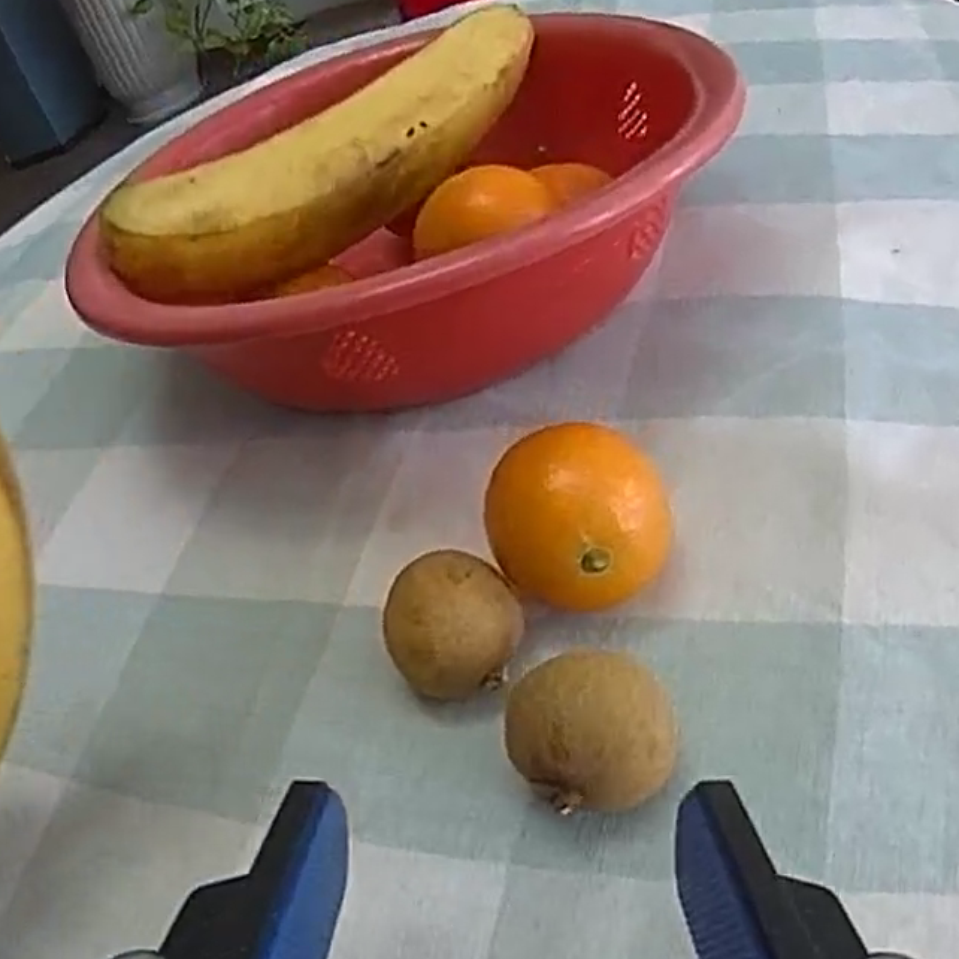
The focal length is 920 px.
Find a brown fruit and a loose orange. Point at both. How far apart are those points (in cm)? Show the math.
Brown fruit: at (592, 732), depth ≈ 14.2 cm
Loose orange: at (580, 516), depth ≈ 16.5 cm
Difference in the image plane ≈ 3.5 cm
Depth difference = 16.5 - 14.2 = 2.3 cm
Total distance = √(difference in the image plane² + depth difference²) = √(3.5² + 2.3²) = 4.2 cm
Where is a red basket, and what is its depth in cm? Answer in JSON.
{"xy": [413, 359], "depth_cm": 20.5}
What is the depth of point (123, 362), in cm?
29.8
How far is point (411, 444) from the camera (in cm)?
22.9
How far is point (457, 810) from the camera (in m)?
0.163
